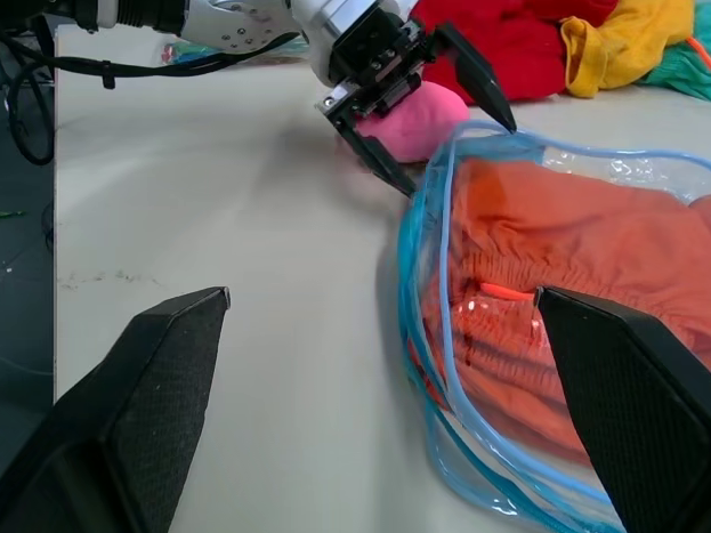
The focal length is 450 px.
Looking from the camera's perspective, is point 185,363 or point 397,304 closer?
point 185,363

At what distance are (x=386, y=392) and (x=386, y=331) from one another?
0.036 metres

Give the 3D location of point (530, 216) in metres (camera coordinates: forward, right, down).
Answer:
(0.263, 0.102, -0.029)

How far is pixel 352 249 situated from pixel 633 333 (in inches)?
8.41

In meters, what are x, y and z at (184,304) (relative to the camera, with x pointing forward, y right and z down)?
(0.082, -0.031, 0.007)

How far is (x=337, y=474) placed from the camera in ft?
0.577

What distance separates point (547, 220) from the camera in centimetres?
26.3

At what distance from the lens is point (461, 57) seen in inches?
10.39

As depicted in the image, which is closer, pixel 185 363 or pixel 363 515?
pixel 185 363

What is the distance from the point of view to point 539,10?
1.566ft

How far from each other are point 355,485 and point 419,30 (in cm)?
23.6

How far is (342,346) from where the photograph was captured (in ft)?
0.734

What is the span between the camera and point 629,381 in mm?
71

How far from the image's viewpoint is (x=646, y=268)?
24.8 centimetres

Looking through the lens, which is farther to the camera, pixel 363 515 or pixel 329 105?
pixel 329 105

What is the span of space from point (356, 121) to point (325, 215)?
68mm

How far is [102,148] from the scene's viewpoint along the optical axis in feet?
1.154

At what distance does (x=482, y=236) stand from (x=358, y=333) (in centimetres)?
8.7

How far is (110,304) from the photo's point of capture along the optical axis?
9.31 inches

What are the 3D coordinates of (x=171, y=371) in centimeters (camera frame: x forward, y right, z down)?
(7.1, -2.9, 1.7)

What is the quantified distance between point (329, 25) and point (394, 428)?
211 mm

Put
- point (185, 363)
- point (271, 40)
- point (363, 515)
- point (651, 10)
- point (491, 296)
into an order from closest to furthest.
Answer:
point (185, 363), point (363, 515), point (491, 296), point (271, 40), point (651, 10)

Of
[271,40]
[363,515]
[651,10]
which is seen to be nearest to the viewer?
[363,515]
